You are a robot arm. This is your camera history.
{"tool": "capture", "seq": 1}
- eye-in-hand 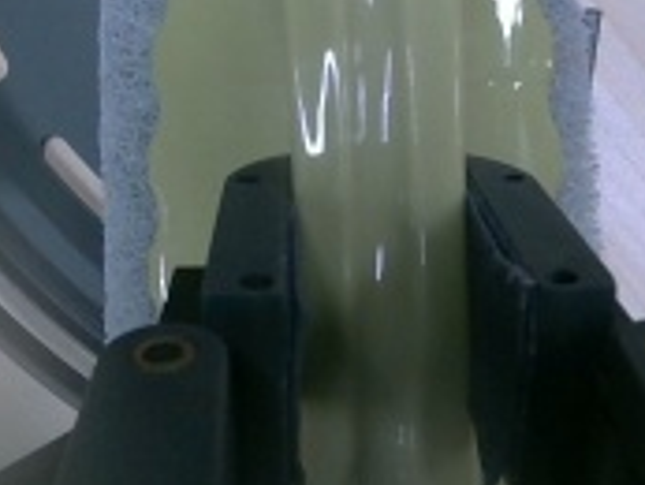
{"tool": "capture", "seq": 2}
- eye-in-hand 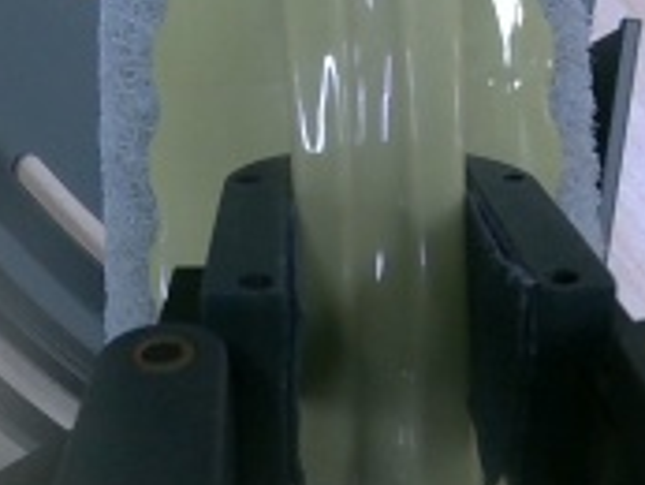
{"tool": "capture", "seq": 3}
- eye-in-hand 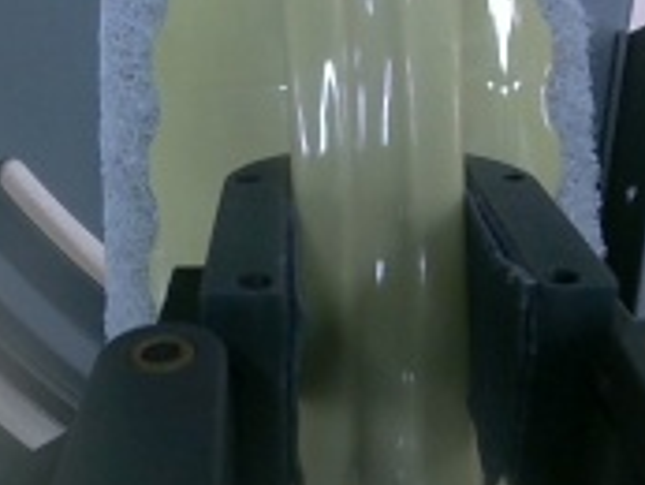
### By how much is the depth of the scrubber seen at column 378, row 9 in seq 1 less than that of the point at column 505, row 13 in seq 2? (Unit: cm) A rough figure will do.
3

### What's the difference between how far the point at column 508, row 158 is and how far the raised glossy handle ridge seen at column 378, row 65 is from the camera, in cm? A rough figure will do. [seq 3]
3

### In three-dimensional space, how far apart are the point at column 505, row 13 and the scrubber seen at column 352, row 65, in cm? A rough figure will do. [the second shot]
4

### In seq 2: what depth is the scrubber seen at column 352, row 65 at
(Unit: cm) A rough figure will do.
9

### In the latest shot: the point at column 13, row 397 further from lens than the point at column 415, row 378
yes

